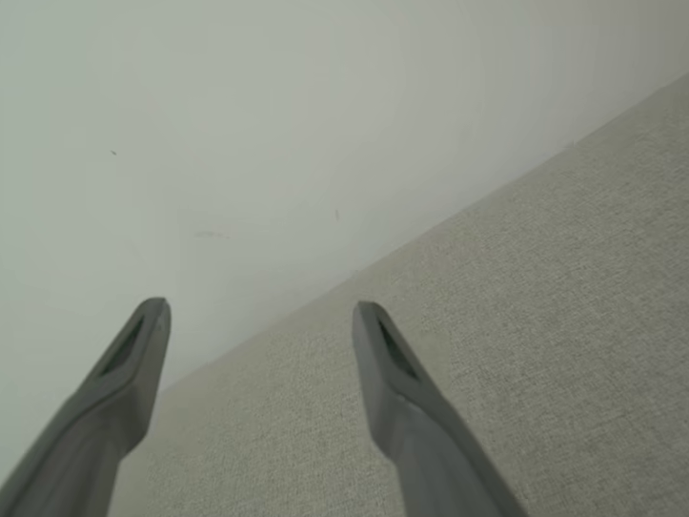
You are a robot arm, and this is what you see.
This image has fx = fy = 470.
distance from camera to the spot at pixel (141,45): 0.487 m
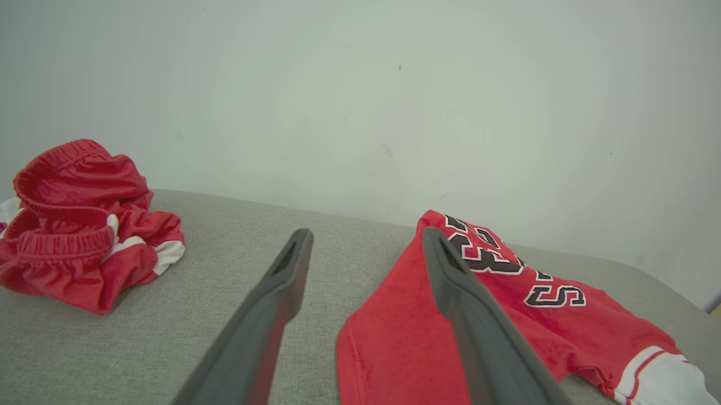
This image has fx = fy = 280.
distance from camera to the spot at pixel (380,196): 0.629 m
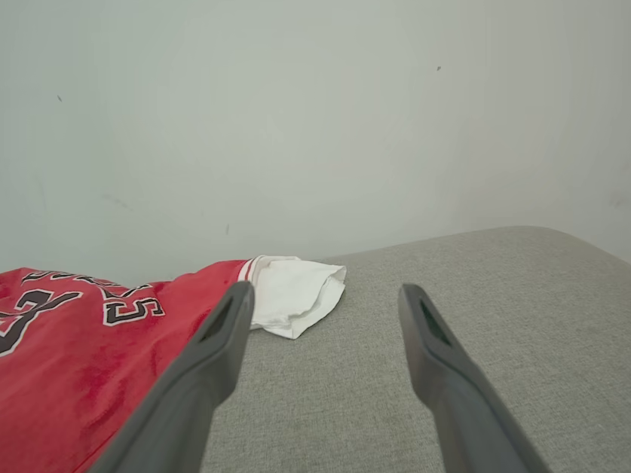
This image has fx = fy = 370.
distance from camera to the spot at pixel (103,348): 0.266 m
